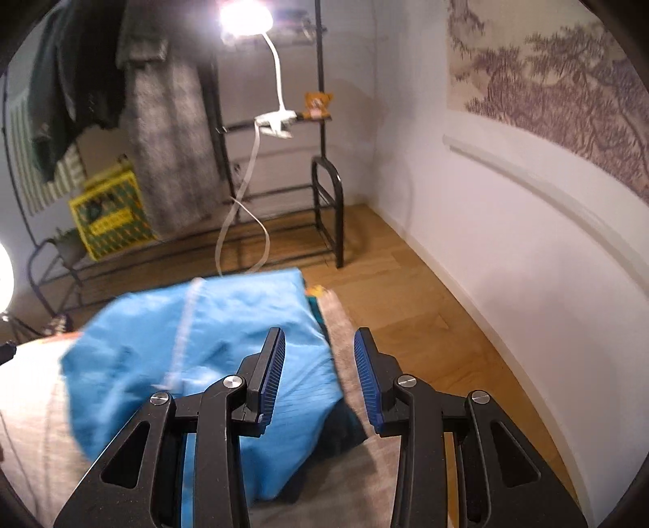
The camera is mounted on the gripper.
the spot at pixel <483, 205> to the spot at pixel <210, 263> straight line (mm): 1095
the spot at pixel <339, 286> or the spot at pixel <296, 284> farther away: spot at pixel <339, 286>
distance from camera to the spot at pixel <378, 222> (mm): 1161
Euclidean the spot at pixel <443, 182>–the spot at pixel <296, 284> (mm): 644
